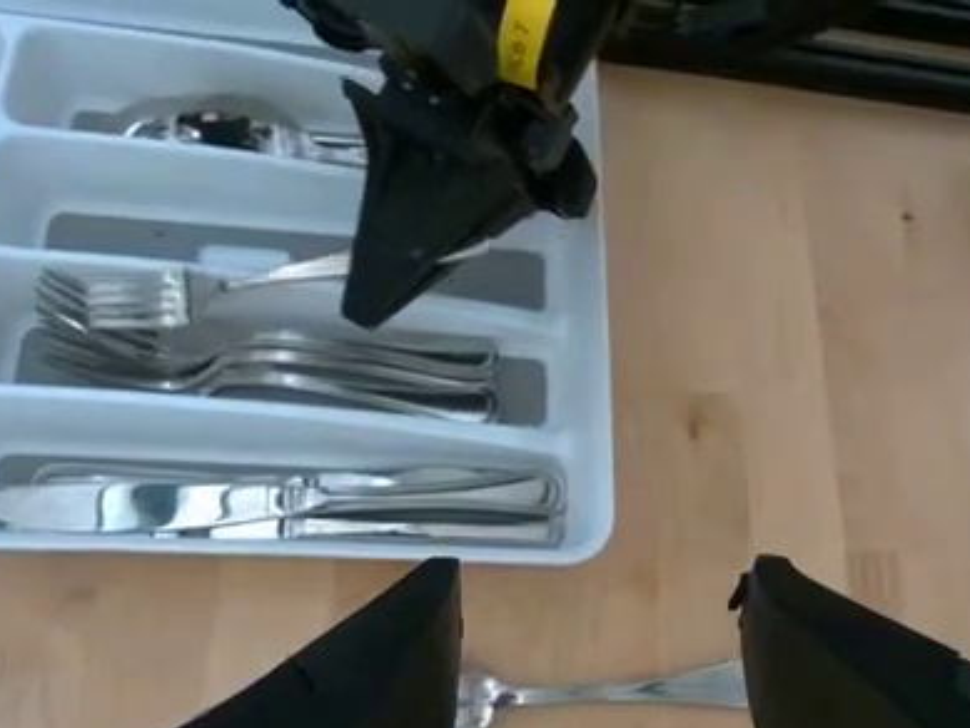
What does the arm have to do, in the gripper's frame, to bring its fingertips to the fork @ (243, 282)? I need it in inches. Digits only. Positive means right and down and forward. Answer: -5.3, -0.3, 9.8
